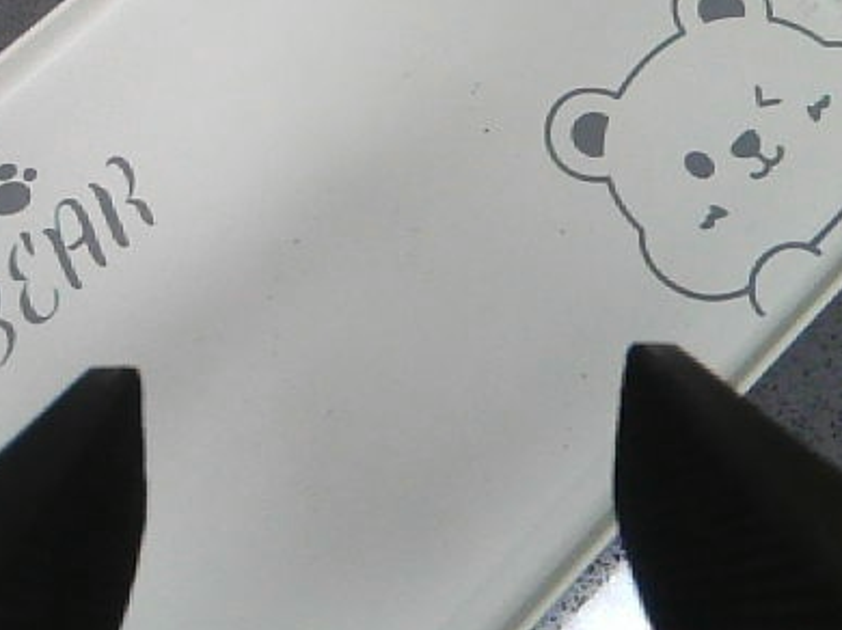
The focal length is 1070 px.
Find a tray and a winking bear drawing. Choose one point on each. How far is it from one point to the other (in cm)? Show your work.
Tray: at (469, 100), depth ~ 38.7 cm
Winking bear drawing: at (732, 147), depth ~ 37.6 cm
Offset across the image ~ 9.3 cm
Depth offset = 38.7 - 37.6 = 1.1 cm
Distance = sqrt(offset across the image**2 + depth offset**2) = sqrt(9.3**2 + 1.1**2) = 9.4 cm
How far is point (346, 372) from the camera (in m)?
0.358
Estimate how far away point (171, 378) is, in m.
0.361
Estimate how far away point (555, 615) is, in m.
0.337
